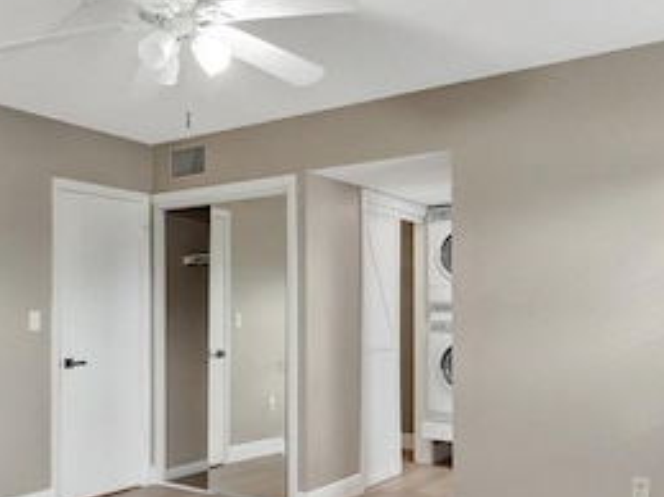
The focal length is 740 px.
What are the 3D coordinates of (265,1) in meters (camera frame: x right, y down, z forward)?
(-0.21, -0.72, 2.28)

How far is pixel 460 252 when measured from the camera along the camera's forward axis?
13.6 ft

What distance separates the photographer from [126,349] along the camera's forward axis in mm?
4899

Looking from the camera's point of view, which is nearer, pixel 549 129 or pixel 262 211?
pixel 549 129

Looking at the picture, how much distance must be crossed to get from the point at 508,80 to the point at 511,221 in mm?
702

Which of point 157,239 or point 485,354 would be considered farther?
point 157,239

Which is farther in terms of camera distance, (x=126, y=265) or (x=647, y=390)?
(x=126, y=265)

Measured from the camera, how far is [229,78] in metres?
3.79

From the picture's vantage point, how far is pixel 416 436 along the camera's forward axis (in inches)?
245

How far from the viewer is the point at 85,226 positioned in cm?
466

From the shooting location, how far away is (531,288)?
3.94 meters

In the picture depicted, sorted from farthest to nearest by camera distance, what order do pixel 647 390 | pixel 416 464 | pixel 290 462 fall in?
pixel 416 464, pixel 290 462, pixel 647 390

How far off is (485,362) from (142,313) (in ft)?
7.63

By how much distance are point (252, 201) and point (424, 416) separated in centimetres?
240

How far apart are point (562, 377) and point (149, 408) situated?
267cm

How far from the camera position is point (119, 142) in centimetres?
491

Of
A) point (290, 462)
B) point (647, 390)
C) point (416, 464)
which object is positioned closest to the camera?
point (647, 390)

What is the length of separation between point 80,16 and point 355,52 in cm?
124

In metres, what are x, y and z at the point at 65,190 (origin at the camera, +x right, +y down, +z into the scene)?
(-1.69, -0.37, 4.50)

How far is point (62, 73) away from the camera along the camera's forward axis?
3.57m

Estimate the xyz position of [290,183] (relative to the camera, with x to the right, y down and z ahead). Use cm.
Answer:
(-28, -39, 464)

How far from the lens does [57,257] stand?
174 inches

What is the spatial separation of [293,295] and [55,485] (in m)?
1.89
